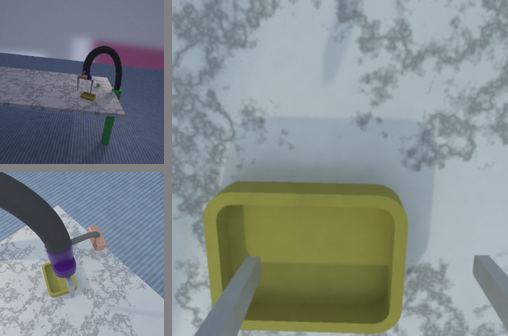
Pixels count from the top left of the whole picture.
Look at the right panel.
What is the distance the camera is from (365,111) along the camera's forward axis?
0.636ft

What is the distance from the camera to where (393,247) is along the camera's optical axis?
0.636 ft

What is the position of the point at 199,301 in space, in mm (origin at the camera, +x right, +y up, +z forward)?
(-97, -93, 232)

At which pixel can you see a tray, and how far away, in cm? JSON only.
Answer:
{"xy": [311, 254], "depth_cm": 21.6}

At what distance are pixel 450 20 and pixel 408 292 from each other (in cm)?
17.0

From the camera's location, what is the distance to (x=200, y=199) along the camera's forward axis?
0.695 feet

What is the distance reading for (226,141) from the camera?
0.202 meters

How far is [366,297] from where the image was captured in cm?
22.3

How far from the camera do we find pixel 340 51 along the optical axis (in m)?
0.186

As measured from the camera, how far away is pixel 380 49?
0.185m

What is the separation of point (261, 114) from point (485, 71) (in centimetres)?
13.0

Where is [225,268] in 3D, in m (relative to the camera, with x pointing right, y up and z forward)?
(-0.071, -0.062, 0.208)

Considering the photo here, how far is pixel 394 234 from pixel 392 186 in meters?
0.030

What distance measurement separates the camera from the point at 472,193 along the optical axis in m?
0.205

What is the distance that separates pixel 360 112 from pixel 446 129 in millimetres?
51
